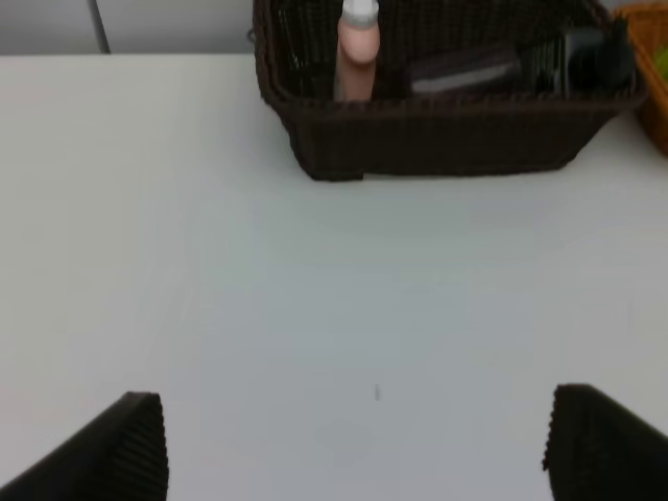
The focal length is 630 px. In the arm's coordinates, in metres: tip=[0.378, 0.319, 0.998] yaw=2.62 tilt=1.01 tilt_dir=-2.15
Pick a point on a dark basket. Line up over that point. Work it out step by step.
Dark basket: at (487, 135)
Spot straight below the gripper: below the image
Error right in the image ≈ 0.134 m
Error up in the image ≈ 0.311 m
Image right, in the arm's axes = (cos(yaw), sin(yaw)) = (cos(2.62), sin(2.62)) = (-0.867, 0.498)
Image up, in the arm's axes = (-sin(yaw), cos(yaw)) = (-0.498, -0.867)
Move = error right × image right + error up × image up = 0.134 × (-0.867, 0.498) + 0.311 × (-0.498, -0.867) = (-0.271, -0.203) m
New position = tip + move = (0.378, 0.319) + (-0.271, -0.203) = (0.107, 0.116) m
Distance to move = √((-0.271)² + (-0.203)²) = 0.339 m
Lined up to begin with (within 0.02 m)? 0.339 ≥ 0.02, so no
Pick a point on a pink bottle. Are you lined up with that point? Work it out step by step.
Pink bottle: at (358, 25)
Spot straight below the gripper: below the image
Error right in the image ≈ 0.029 m
Error up in the image ≈ 0.375 m
Image right, in the arm's axes = (cos(yaw), sin(yaw)) = (cos(2.62), sin(2.62)) = (-0.867, 0.498)
Image up, in the arm's axes = (-sin(yaw), cos(yaw)) = (-0.498, -0.867)
Move = error right × image right + error up × image up = 0.029 × (-0.867, 0.498) + 0.375 × (-0.498, -0.867) = (-0.212, -0.311) m
New position = tip + move = (0.378, 0.319) + (-0.212, -0.311) = (0.166, 0.008) m
Distance to move = √((-0.212)² + (-0.311)²) = 0.376 m
Lined up (within 0.02 m)? 0.376 ≥ 0.02, so no
